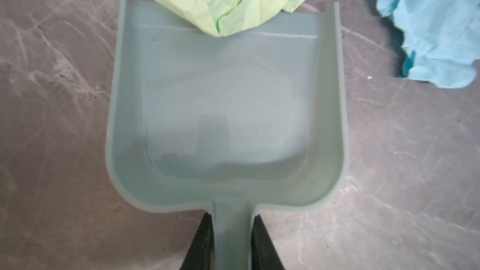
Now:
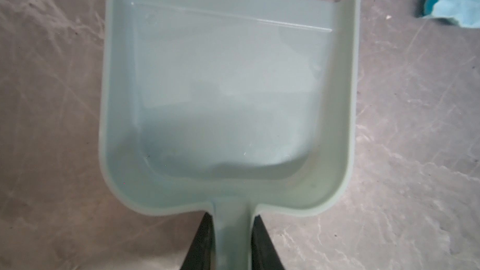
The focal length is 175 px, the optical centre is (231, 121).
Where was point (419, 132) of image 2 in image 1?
[409, 183]
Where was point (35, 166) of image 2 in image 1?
[51, 210]
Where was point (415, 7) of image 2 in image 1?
[394, 68]
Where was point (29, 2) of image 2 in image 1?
[60, 74]
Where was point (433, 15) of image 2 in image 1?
[410, 78]
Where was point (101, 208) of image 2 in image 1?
[104, 250]
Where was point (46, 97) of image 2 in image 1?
[66, 150]
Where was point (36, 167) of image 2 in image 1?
[52, 210]
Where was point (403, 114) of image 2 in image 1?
[391, 165]
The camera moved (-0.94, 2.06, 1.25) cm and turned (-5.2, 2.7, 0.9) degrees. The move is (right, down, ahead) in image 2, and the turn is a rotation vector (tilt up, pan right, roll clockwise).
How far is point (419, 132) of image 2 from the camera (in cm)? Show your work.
Same point in image 1: (409, 183)
Lens distortion: small
Without the rotation = (409, 183) rotated by (5.2, -2.7, -0.9) degrees = (390, 161)
Shift in x = 390 - 419 = -29 px
Pixels from centre = 390 - 231 = 159 px
Depth = (focal length * move right - pixels from centre * move ahead) / shift = (175 * (-0.94) - 159 * 1.25) / (-29) = (-164.5 - 198.75) / (-29) = -363.25 / (-29) = 12.5 cm
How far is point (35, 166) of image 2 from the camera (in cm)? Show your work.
Same point in image 1: (51, 210)
Lens distortion: small, but non-square pixels can throw off triangulation
Depth by eye ~ 9.4 cm
